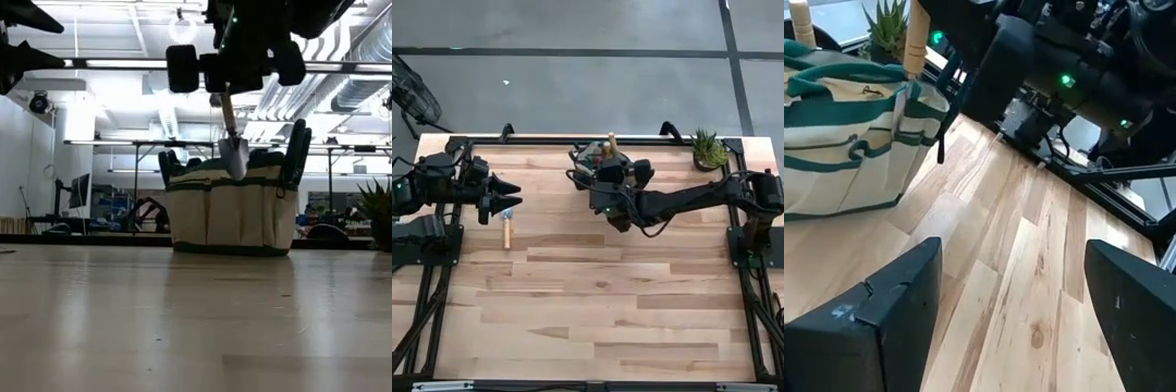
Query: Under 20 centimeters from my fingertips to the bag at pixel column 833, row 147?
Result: No
